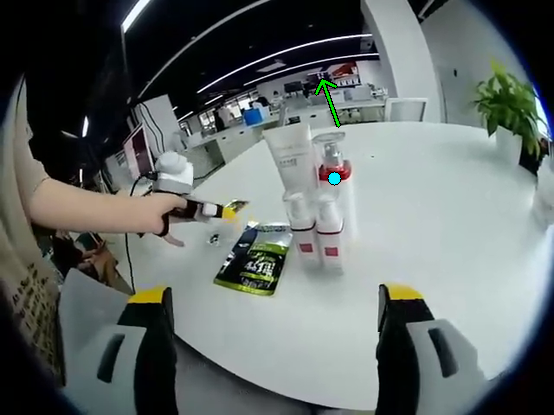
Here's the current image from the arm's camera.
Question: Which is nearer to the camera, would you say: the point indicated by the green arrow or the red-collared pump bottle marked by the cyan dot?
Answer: the red-collared pump bottle marked by the cyan dot

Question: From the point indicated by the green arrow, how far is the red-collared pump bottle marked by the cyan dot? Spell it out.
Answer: five thousand sixty-five millimetres

